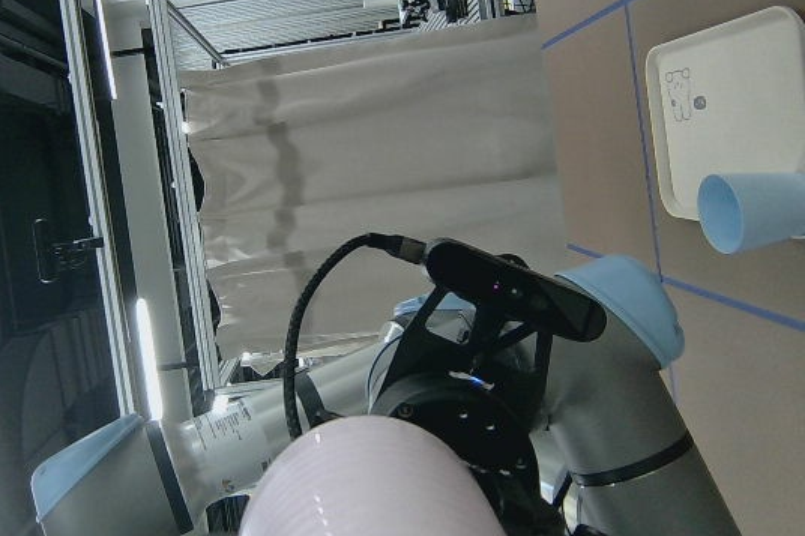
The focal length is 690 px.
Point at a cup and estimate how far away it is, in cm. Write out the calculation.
Location: (750, 210)
Endpoints: (751, 175), (753, 248)
Size in the image = √((753 − 751)² + (248 − 175)²) = 73 px
Physical size ≈ 6.8 cm
Depth = focal length × physical size / size in the image = 690 × 6.8 / 73 = 64.3 cm
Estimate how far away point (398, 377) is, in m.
0.363
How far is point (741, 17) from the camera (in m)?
0.720
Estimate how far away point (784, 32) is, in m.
0.652
